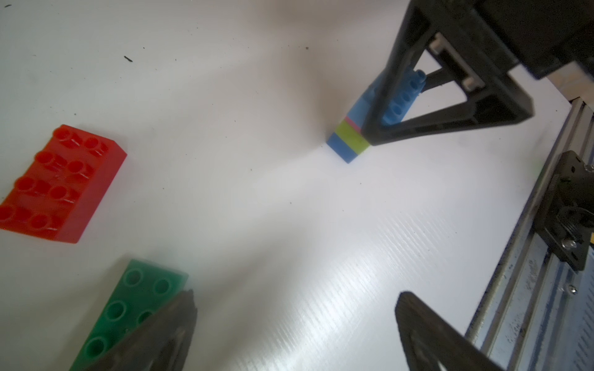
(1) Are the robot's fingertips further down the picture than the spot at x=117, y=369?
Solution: No.
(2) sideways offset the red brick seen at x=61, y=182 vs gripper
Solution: 0.140 m to the left, approximately.
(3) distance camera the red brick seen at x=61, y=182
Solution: Maybe 0.123 m.
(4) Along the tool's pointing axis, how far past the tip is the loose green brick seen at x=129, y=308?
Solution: Around 0.010 m forward.
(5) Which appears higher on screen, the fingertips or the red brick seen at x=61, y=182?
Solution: In the picture, the red brick seen at x=61, y=182 appears higher than the fingertips.
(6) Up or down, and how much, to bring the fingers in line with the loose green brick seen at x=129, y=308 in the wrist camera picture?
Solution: Just 0.020 m down.
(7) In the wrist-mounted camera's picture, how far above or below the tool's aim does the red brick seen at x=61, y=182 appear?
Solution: Jog 0.034 m up.
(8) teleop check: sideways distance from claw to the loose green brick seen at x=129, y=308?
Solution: 0.091 m to the left.
